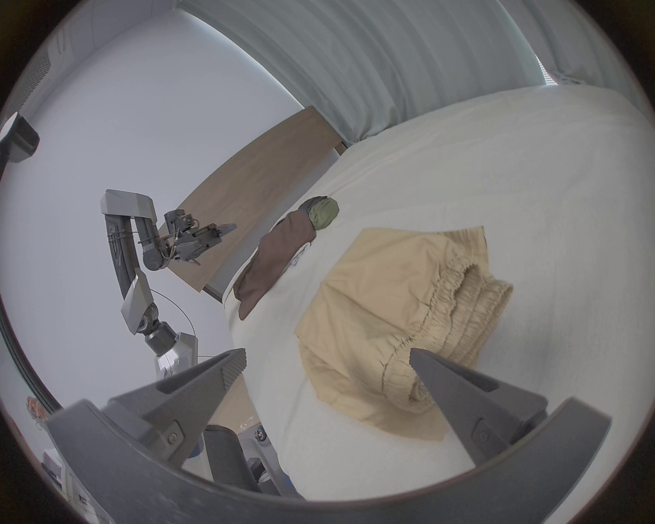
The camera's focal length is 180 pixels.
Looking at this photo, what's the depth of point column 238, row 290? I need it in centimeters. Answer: ~60.3 centimeters
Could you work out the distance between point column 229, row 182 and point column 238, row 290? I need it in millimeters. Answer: ~673 millimeters
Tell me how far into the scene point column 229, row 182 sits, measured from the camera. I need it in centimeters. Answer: ~88.7 centimeters
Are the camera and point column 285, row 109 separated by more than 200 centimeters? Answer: no
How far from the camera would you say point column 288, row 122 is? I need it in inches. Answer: ~40.9 inches
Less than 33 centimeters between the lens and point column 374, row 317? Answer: yes
